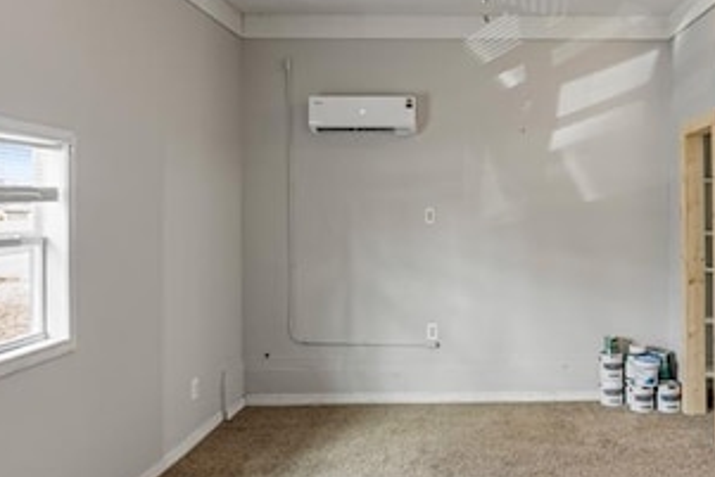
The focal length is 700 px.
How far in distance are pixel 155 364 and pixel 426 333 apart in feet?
6.40

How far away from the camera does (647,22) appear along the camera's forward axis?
4727 millimetres

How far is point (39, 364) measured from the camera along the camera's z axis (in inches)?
113

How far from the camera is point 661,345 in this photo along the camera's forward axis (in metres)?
4.84

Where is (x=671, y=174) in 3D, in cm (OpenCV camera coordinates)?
(229, -47, 476)

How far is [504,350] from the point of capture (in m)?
5.00

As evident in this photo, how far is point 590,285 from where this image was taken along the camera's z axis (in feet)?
16.1

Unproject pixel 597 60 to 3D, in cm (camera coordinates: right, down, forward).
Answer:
(177, -131, 482)

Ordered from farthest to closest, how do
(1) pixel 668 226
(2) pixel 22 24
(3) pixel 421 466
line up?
(1) pixel 668 226
(3) pixel 421 466
(2) pixel 22 24

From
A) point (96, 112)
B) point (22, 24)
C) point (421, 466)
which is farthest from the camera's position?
point (421, 466)

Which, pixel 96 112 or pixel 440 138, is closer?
pixel 96 112

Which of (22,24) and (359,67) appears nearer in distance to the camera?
(22,24)

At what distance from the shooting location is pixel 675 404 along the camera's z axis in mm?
4508

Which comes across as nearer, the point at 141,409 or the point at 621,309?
the point at 141,409

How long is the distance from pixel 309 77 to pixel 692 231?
2.90 metres

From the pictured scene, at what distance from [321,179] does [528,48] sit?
179cm

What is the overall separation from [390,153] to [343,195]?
46 cm

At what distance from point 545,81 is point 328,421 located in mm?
2805

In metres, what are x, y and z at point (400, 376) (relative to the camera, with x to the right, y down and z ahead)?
(0.35, 0.99, 5.12)

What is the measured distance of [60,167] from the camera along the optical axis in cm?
304

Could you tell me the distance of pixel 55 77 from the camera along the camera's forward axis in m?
2.95

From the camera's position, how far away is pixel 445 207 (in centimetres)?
503

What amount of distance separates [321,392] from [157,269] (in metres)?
1.80
